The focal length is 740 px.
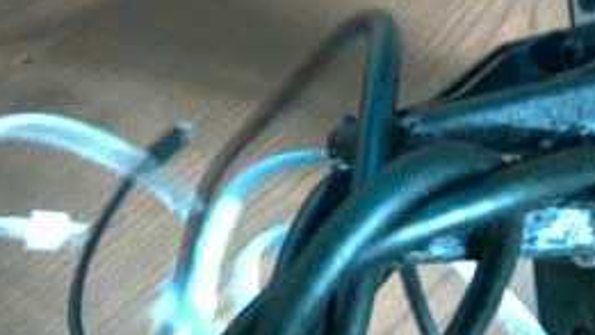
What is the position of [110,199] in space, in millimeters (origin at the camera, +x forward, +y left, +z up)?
(379, 97, -17)

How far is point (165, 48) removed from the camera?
42.4 centimetres

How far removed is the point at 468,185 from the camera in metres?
0.088

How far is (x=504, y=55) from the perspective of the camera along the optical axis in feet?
0.480

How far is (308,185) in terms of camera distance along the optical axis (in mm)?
436

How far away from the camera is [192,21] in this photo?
43.9 cm

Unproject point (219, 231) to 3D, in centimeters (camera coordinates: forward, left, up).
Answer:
(40.1, 4.3, -3.5)

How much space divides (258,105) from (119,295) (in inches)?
5.56

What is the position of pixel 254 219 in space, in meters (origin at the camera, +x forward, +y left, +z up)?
(0.413, 0.025, -0.029)

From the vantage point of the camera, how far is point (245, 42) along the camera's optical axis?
45.1 centimetres

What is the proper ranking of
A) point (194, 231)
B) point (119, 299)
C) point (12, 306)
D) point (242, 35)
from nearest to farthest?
1. point (12, 306)
2. point (119, 299)
3. point (194, 231)
4. point (242, 35)

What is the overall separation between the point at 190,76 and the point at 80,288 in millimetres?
138

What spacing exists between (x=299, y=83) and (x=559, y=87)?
0.361 m

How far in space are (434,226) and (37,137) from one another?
1.070 ft

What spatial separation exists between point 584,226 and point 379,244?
0.038 metres

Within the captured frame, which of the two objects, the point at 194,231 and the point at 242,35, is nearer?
the point at 194,231

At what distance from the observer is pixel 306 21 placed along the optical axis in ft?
1.567

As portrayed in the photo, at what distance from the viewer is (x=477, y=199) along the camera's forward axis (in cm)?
8.7

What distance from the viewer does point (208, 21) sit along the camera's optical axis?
444 mm

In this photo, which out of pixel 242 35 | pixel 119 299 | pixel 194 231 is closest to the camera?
pixel 119 299

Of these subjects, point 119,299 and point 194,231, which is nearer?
point 119,299

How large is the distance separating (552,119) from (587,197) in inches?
0.44
